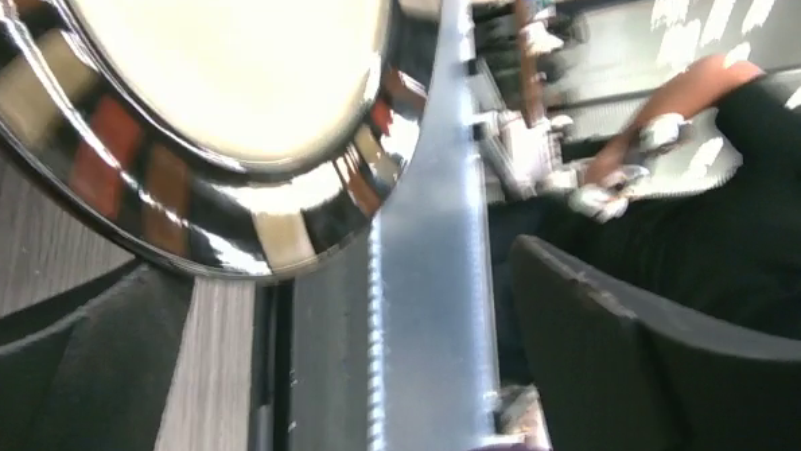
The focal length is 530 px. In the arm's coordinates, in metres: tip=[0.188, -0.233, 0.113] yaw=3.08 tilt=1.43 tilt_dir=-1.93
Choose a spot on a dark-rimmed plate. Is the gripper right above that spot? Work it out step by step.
Dark-rimmed plate: at (18, 57)
Spot straight below the gripper: (296, 254)
Offset right in the image ≈ -0.087 m
Offset up in the image ≈ 0.016 m
Image right, in the arm's axes = (cos(yaw), sin(yaw)) = (cos(3.08), sin(3.08)) = (-0.998, 0.062)
Image up, in the arm's axes = (-sin(yaw), cos(yaw)) = (-0.062, -0.998)
Move = offset right * image right + offset up * image up = -0.087 * (-0.998, 0.062) + 0.016 * (-0.062, -0.998) = (0.086, -0.021) m
Goal = tip + move = (0.188, -0.233) + (0.086, -0.021) = (0.274, -0.254) m
Distance to move = sqrt(0.086^2 + (-0.021)^2) = 0.089 m
Lined up (within 0.02 m)? 0.089 >= 0.02, so no
